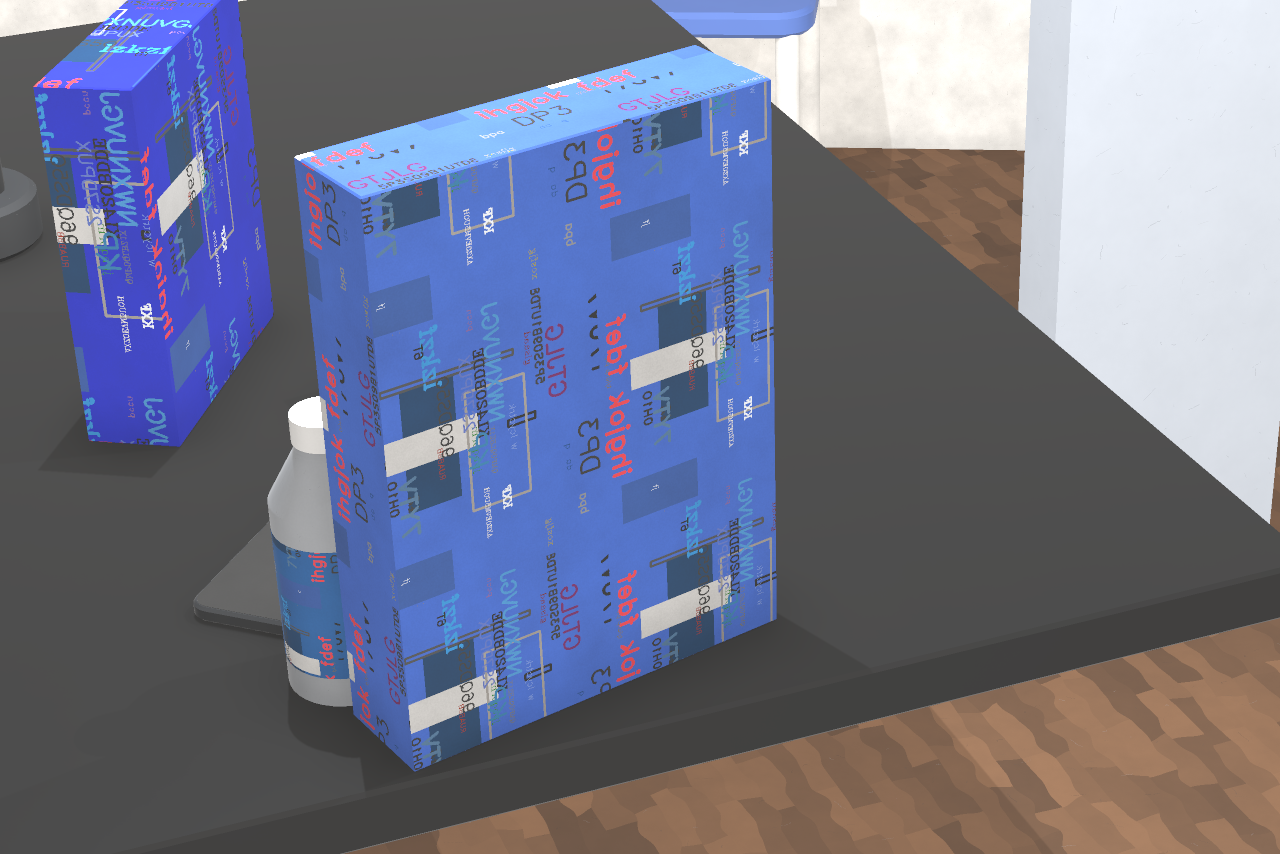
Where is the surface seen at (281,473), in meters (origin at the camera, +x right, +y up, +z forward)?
(-0.159, -0.021, 1.134)

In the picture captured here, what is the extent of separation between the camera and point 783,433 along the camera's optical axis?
54.19 inches

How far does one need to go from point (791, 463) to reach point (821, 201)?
0.344 metres

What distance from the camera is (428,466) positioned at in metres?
1.057

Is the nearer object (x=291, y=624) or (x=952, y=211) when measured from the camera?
(x=291, y=624)

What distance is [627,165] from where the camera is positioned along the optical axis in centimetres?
105.7

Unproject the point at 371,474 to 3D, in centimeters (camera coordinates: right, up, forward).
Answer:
(-11.1, -2.0, 105.8)

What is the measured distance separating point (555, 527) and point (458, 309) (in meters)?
0.124

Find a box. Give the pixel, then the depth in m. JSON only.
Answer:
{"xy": [546, 392], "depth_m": 1.078}

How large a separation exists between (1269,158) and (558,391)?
5.004 ft

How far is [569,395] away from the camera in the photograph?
3.564ft

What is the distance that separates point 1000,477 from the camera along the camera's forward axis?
1327 millimetres

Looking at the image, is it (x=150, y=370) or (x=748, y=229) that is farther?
(x=150, y=370)

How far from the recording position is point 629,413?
111.0 centimetres

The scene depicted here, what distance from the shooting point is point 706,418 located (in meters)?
1.138

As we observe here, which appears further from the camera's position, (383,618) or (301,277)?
(301,277)

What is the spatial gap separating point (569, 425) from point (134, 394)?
37.2 cm

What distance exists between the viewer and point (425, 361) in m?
1.035
